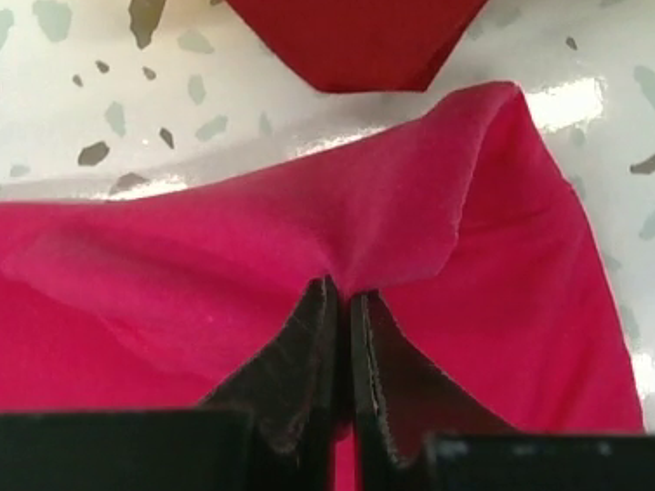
the point at 134,328 z distance from camera - 24.6 centimeters
depth reading for the point at 0,73 - 27.8 centimeters
the point at 513,65 depth estimate - 25.2 centimeters
closer: the point at 275,252 or the point at 219,181 - the point at 275,252
front-most of the point at 414,72, the point at 324,342 - the point at 324,342
distance from the point at 219,181 to the point at 134,328 - 6.5 centimeters
Distance (the point at 513,65, the point at 414,72) - 9.7 centimeters
